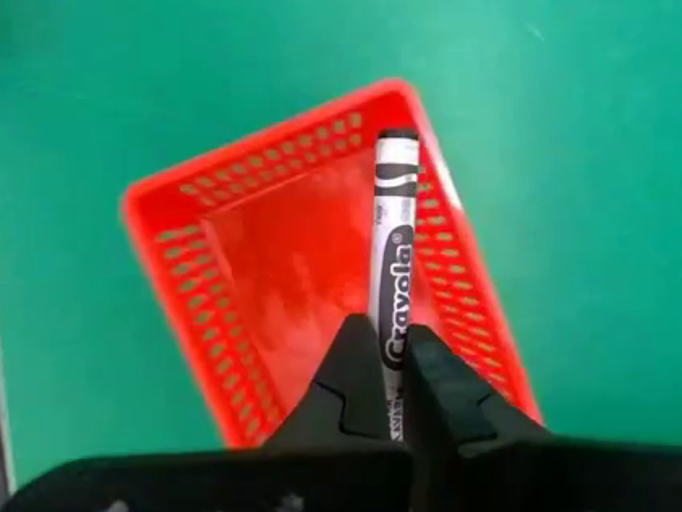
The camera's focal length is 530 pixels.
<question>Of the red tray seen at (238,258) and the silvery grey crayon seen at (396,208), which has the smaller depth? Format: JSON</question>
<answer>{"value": "silvery grey crayon"}</answer>
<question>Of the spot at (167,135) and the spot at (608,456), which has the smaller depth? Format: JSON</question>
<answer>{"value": "spot at (608,456)"}</answer>
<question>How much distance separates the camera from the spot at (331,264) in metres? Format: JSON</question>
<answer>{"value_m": 0.241}</answer>
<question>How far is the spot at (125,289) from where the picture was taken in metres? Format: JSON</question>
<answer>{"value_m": 0.236}</answer>
